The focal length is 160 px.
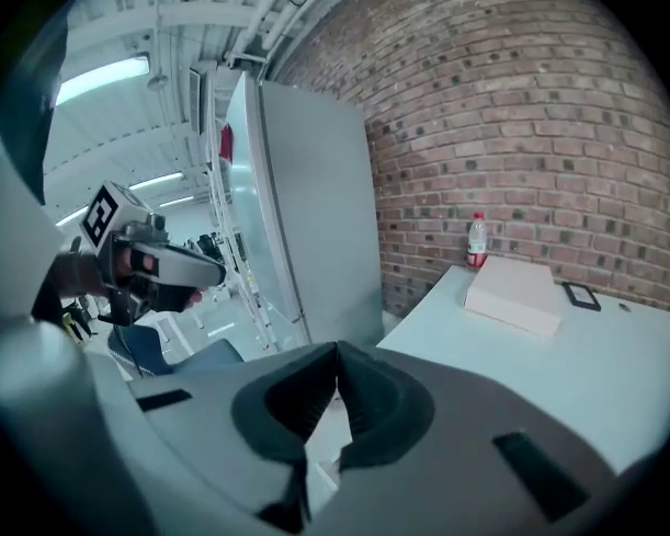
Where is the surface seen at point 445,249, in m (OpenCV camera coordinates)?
(0.505, -0.082, 0.672)

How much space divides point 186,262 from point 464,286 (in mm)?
709

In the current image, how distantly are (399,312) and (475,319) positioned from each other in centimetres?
66.7

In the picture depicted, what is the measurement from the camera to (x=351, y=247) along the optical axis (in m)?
0.74

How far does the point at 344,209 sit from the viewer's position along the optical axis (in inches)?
26.66

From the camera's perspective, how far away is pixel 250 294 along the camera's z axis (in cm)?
100.9

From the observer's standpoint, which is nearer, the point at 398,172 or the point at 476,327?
the point at 476,327

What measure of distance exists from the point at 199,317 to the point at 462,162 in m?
3.09

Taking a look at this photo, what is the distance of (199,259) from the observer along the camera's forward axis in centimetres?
16.5

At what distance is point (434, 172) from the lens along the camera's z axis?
1.928 feet

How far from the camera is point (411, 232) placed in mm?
779

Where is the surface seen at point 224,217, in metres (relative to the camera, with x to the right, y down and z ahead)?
(-0.627, -0.282, 0.813)

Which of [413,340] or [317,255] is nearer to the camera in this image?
[413,340]

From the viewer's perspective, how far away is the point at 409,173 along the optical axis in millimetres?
674

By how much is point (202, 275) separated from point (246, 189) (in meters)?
0.48

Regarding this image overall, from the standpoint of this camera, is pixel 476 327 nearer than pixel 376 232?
Yes

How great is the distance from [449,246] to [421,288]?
0.28m

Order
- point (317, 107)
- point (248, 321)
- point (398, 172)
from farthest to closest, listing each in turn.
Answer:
point (248, 321), point (398, 172), point (317, 107)

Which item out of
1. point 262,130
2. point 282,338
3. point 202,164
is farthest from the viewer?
point 202,164

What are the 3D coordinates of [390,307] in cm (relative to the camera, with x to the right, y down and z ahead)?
(36.7, 26.1, 104.8)

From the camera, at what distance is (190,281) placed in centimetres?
15.1

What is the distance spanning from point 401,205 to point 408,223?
0.09 m

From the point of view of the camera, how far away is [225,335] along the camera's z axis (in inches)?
62.92
